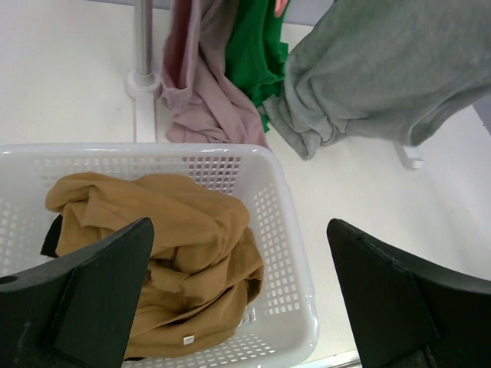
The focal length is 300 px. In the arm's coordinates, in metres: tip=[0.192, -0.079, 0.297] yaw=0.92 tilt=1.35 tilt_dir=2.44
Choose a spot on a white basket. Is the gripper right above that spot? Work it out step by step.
White basket: at (277, 335)
Where the gripper would land: (200, 285)
Error right in the picture ≈ 0.098 m
Error up in the picture ≈ -0.044 m
Picture right, in the arm's axes = (cos(yaw), sin(yaw)) = (cos(0.92), sin(0.92)) = (0.606, 0.796)
Picture up, in the arm's axes = (-sin(yaw), cos(yaw)) = (-0.796, 0.606)
Move = error right × picture right + error up × picture up = 0.098 × (0.606, 0.796) + (-0.044) × (-0.796, 0.606) = (0.094, 0.051) m
New position = tip + move = (0.192, -0.079) + (0.094, 0.051) = (0.286, -0.028) m
Distance to move = √(0.094² + 0.051²) = 0.107 m
Lined up (within 0.02 m)? 0.107 ≥ 0.02, so no
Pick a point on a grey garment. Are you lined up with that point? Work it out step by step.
Grey garment: at (384, 69)
Where the gripper would land: (200, 285)
Error right in the picture ≈ 0.219 m
Error up in the picture ≈ 0.284 m
Picture right, in the arm's axes = (cos(yaw), sin(yaw)) = (cos(0.92), sin(0.92)) = (0.606, 0.796)
Picture up, in the arm's axes = (-sin(yaw), cos(yaw)) = (-0.796, 0.606)
Move = error right × picture right + error up × picture up = 0.219 × (0.606, 0.796) + 0.284 × (-0.796, 0.606) = (-0.093, 0.346) m
New position = tip + move = (0.192, -0.079) + (-0.093, 0.346) = (0.099, 0.267) m
Distance to move = √((-0.093)² + 0.346²) = 0.358 m
Lined up (within 0.02 m)? 0.358 ≥ 0.02, so no
